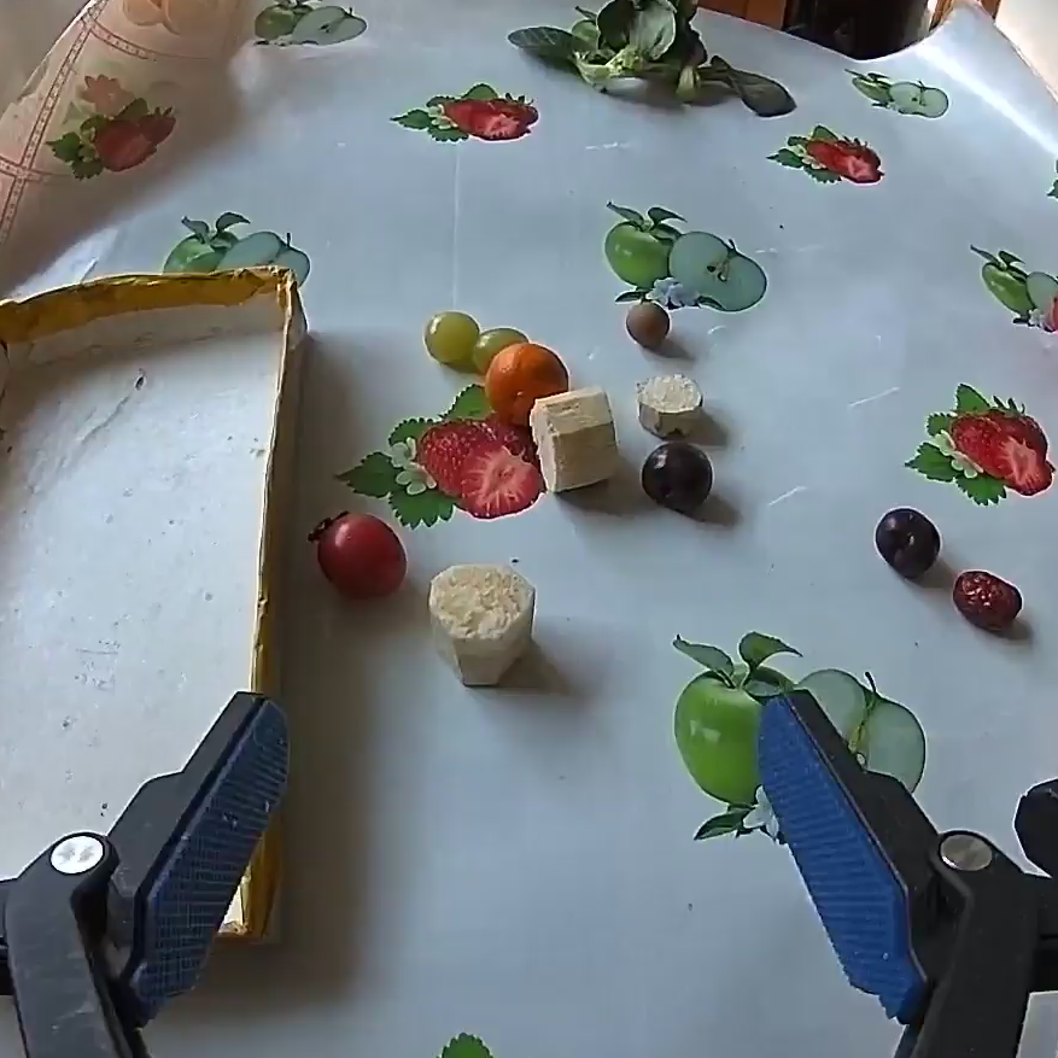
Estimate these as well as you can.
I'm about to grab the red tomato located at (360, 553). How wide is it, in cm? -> 3.0 cm
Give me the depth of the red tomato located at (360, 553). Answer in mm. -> 260 mm
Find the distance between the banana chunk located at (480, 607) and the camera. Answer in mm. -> 237 mm
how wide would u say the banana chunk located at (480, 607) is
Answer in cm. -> 3.1 cm
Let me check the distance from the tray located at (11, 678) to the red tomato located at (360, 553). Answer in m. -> 0.159 m
